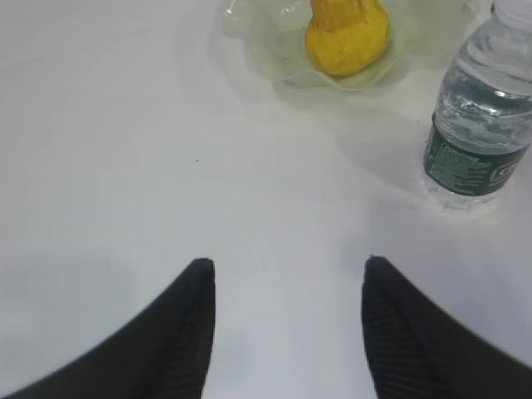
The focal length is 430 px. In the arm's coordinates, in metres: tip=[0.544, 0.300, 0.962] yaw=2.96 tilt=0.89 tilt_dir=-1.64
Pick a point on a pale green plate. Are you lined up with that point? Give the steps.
Pale green plate: pixel (266, 12)
Going straight down, the gripper lands at: (322, 366)
Gap right in the picture ≈ -0.043 m
Gap up in the picture ≈ 0.323 m
Picture right, in the arm's axes = (cos(yaw), sin(yaw)) = (cos(2.96), sin(2.96)) = (-0.984, 0.181)
Picture up, in the arm's axes = (-sin(yaw), cos(yaw)) = (-0.181, -0.984)
Move = gap right × picture right + gap up × picture up = -0.043 × (-0.984, 0.181) + 0.323 × (-0.181, -0.984) = (-0.016, -0.326) m
Goal = tip + move = (0.544, 0.300) + (-0.016, -0.326) = (0.528, -0.026) m
Distance to move = √((-0.016)² + (-0.326)²) = 0.326 m
Lined up (within 0.02 m)? 0.326 ≥ 0.02, so no
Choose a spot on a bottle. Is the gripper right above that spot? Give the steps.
Bottle: pixel (498, 95)
Going straight down, the gripper lands at: (322, 366)
Gap right in the picture ≈ 0.100 m
Gap up in the picture ≈ 0.115 m
Picture right, in the arm's axes = (cos(yaw), sin(yaw)) = (cos(2.96), sin(2.96)) = (-0.984, 0.181)
Picture up, in the arm's axes = (-sin(yaw), cos(yaw)) = (-0.181, -0.984)
Move = gap right × picture right + gap up × picture up = 0.100 × (-0.984, 0.181) + 0.115 × (-0.181, -0.984) = (-0.119, -0.095) m
Goal = tip + move = (0.544, 0.300) + (-0.119, -0.095) = (0.425, 0.205) m
Distance to move = √((-0.119)² + (-0.095)²) = 0.152 m
Lined up (within 0.02 m)? 0.152 ≥ 0.02, so no
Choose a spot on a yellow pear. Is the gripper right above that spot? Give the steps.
Yellow pear: pixel (348, 30)
Going straight down, the gripper lands at: (322, 366)
Gap right in the picture ≈ 0.033 m
Gap up in the picture ≈ 0.247 m
Picture right, in the arm's axes = (cos(yaw), sin(yaw)) = (cos(2.96), sin(2.96)) = (-0.984, 0.181)
Picture up, in the arm's axes = (-sin(yaw), cos(yaw)) = (-0.181, -0.984)
Move = gap right × picture right + gap up × picture up = 0.033 × (-0.984, 0.181) + 0.247 × (-0.181, -0.984) = (-0.077, -0.237) m
Goal = tip + move = (0.544, 0.300) + (-0.077, -0.237) = (0.467, 0.063) m
Distance to move = √((-0.077)² + (-0.237)²) = 0.249 m
Lined up (within 0.02 m)? 0.249 ≥ 0.02, so no
